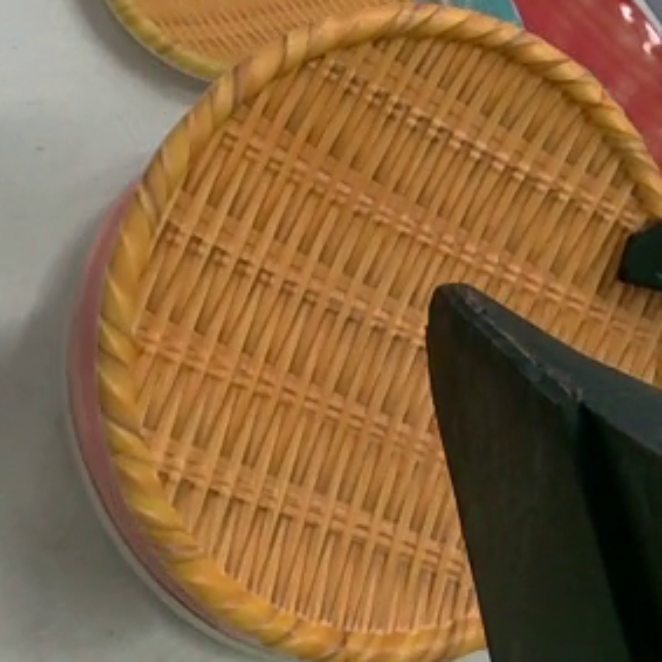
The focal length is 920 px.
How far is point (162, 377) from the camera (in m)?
0.230
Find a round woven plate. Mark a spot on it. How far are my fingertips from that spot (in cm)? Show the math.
Where the fingertips would meet: at (171, 301), depth ≈ 14.9 cm
Round woven plate: at (387, 155), depth ≈ 24.8 cm
Ahead = object depth − fingertip depth = 24.8 − 14.9 = 9.9 cm
Right of the fingertips ≈ 5.5 cm
Down from the fingertips ≈ -2.8 cm
Distance = √(ahead² + right² + down²) = √(9.9² + 5.5² + (-2.8)²) = 11.7 cm
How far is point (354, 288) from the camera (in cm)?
24.9
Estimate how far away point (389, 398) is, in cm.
25.3
